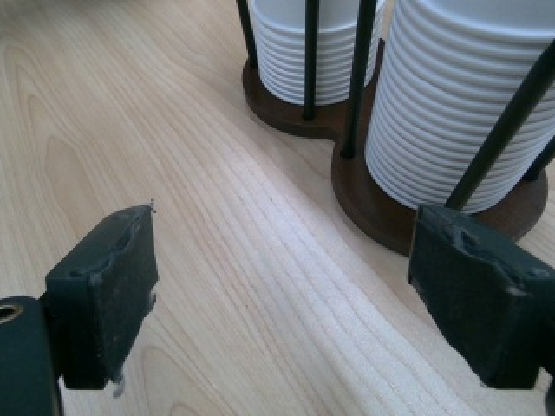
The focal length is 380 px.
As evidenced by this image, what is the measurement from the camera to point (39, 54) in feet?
1.035

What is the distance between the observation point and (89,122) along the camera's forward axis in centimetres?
26.3

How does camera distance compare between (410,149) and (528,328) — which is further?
(410,149)

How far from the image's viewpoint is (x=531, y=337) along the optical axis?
0.228 ft

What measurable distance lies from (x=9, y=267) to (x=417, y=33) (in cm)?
23.1

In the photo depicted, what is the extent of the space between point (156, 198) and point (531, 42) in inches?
7.35

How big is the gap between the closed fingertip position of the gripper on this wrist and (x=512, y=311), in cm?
6.1

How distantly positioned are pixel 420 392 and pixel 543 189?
11.9 centimetres

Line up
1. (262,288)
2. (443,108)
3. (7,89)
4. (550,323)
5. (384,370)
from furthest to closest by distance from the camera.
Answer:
1. (7,89)
2. (262,288)
3. (384,370)
4. (443,108)
5. (550,323)

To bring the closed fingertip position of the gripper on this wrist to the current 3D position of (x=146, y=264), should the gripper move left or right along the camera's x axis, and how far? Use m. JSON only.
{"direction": "left", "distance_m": 0.033}

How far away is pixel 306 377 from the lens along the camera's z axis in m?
0.164

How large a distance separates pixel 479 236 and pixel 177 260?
0.153 meters

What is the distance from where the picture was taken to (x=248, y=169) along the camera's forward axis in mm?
230

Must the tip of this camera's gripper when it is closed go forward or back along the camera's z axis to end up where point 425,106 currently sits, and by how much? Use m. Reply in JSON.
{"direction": "forward", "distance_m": 0.033}

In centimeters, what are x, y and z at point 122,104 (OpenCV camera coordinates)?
(-11.5, -7.6, 27.1)

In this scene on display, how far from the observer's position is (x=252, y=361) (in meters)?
0.169

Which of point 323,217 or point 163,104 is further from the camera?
point 163,104

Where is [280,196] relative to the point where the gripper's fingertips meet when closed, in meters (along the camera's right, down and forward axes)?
(0.000, -0.013, 0.105)

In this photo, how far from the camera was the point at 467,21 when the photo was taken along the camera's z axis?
115 mm

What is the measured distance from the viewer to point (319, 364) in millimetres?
167

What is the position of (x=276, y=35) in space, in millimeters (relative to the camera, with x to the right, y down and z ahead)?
(-1, -95, 207)

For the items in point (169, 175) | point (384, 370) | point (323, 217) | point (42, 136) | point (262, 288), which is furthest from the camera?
point (42, 136)

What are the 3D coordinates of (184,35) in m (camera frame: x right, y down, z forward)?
(-0.079, -0.146, 0.314)

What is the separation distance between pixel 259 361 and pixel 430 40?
14.3cm

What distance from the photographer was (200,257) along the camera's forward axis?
19.9 cm

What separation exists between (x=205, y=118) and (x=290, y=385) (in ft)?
0.578

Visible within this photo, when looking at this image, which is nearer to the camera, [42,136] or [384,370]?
[384,370]
